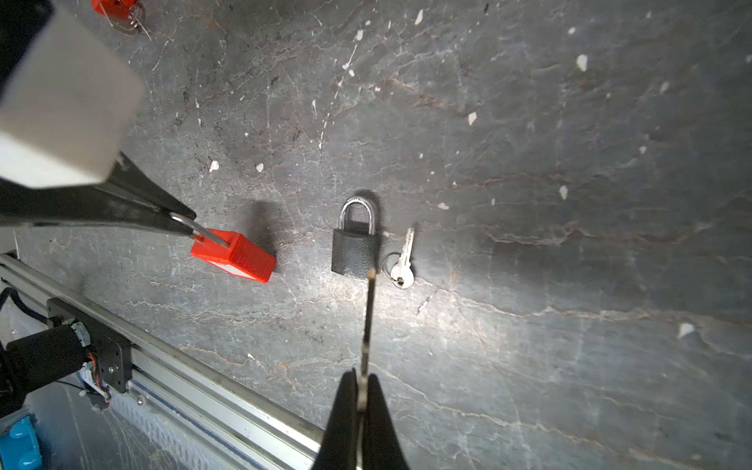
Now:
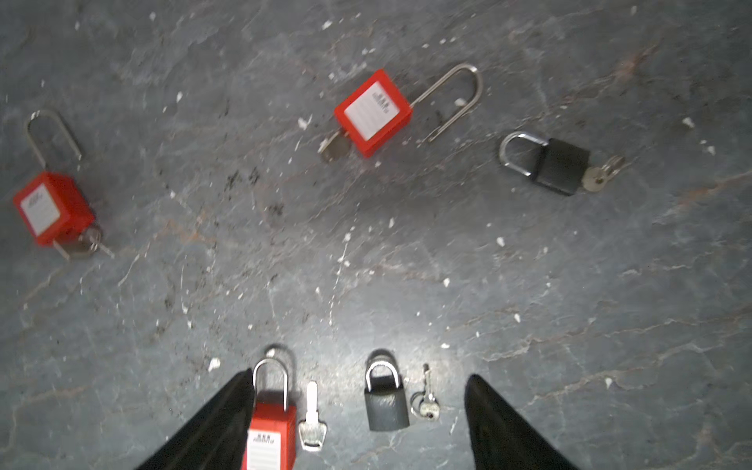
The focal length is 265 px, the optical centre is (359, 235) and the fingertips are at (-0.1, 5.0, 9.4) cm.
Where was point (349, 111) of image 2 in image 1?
out of view
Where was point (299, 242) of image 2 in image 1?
[305, 38]
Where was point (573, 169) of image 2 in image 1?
out of view
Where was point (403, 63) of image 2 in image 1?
out of view
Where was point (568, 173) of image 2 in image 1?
out of view
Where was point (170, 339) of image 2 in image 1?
[184, 133]
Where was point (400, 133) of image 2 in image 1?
out of view
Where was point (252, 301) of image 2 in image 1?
[251, 106]
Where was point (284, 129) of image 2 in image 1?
out of view
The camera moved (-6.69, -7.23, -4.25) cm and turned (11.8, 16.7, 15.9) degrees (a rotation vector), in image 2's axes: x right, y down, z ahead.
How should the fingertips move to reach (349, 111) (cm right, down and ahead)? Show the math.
In image 1: out of view, so can't triangulate
Estimated depth ≈ 19.3 cm
Right of the camera ≈ -0.8 cm
Down from the camera ≈ -8.5 cm
From the fingertips = (right, down, depth) − fingertips = (-0.8, -8.5, 19.3) − (-0.1, 5.0, 9.4) = (-0.7, -13.5, 9.9) cm
Would closing now pinch that exact spot? no
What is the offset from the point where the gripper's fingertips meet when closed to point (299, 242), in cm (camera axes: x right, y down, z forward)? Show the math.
In image 1: (305, 38)
Lens distortion: small
Without the rotation = (305, 38) rotated by (-11.8, -16.7, -15.9) degrees = (182, 125)
Shift in x = 182 − 299 = -117 px
Pixels from centre = 182 − 359 = -177 px
Depth = (focal length × move right − pixels from centre × move ahead) / shift = (265 × (-6.69) − (-177) × (-4.25)) / (-117) = (-1772.85 − 752.25) / (-117) = -2525.1 / (-117) = 21.6 cm
Right of the camera = (x − centre x) × depth / focal length = (299 − 359) × 21.6 / 265 = -4.9 cm
Down from the camera = (y − centre y) × depth / focal length = (242 − 235) × 21.6 / 265 = 0.6 cm
From the fingertips = (right, down, depth) − fingertips = (-4.9, 0.6, 21.6) − (-0.1, 5.0, 9.4) = (-4.8, -4.4, 12.2) cm
Would closing now pinch that exact spot? no
